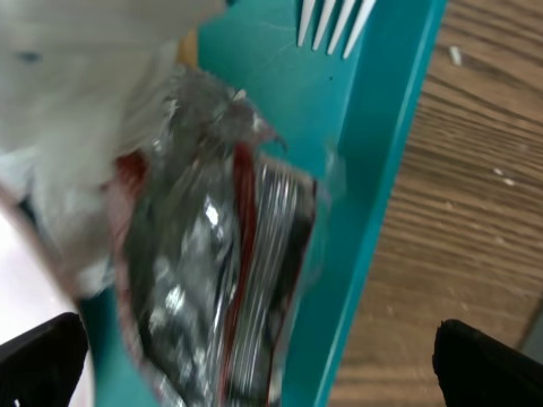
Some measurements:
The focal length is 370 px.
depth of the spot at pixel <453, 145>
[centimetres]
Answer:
Roughly 13.8 cm from the viewpoint.
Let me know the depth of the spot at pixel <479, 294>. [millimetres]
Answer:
Close to 160 mm.
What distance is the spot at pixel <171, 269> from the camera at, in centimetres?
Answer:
Its depth is about 7.5 cm.
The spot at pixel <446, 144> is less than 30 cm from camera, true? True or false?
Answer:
True.
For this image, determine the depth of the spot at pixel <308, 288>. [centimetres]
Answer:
14.3 cm, roughly.
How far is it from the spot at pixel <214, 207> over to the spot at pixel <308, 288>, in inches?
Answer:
Looks like 3.3 in.
